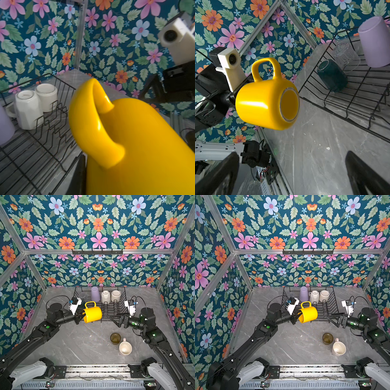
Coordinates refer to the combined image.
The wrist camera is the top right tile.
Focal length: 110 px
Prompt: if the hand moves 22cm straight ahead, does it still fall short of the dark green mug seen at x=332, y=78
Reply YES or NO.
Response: YES.

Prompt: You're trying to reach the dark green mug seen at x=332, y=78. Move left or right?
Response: right

